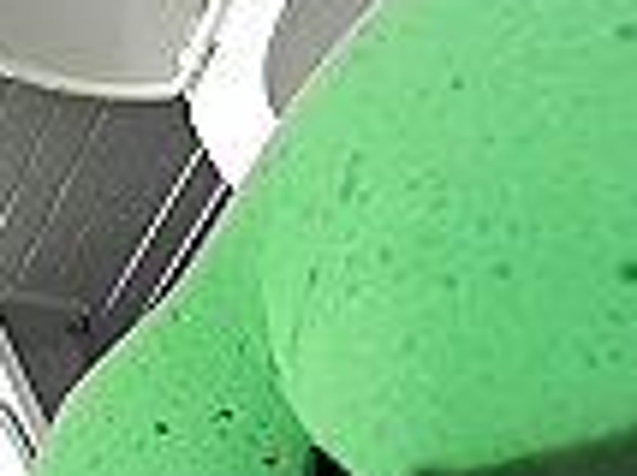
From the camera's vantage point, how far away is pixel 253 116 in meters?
0.544

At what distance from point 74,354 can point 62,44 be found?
0.769 meters

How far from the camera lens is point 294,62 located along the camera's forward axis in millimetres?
571

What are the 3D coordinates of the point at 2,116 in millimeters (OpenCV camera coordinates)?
(-488, -189, 756)

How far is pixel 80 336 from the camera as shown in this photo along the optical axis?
3.522 ft

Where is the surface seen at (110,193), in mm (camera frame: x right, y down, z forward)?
(-396, -85, 952)

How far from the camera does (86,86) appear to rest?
0.512m

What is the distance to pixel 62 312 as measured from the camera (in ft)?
3.337

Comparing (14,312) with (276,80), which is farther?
(14,312)

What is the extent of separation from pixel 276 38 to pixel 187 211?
605 mm

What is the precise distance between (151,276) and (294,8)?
0.753 m

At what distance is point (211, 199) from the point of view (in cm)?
111.2

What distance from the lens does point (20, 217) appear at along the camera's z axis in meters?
0.865

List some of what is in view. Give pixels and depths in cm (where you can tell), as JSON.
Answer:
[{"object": "green sponge", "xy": [497, 229]}, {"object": "toilet", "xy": [32, 8], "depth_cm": 47.1}]

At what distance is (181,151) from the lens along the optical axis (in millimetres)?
1004

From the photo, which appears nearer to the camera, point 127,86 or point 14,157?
point 127,86

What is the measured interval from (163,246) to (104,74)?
62.1 cm

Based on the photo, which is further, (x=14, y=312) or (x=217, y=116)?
(x=14, y=312)
